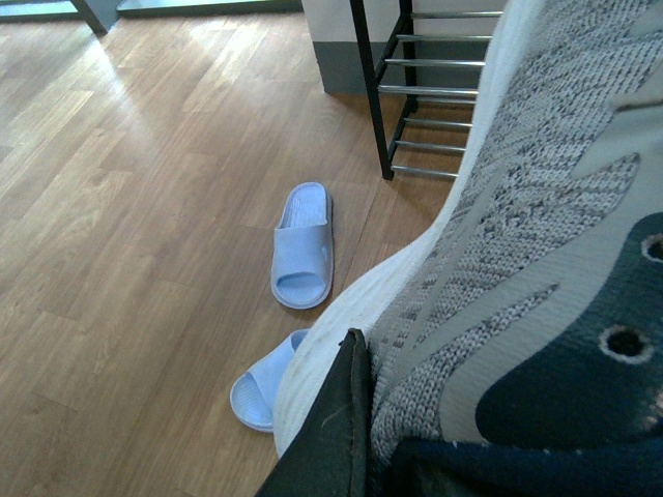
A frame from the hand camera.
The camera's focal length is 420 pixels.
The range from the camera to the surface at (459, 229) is 8.2 centimeters.
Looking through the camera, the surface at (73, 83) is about 126.1 centimeters away.
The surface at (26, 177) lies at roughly 104.0 centimeters from the camera.
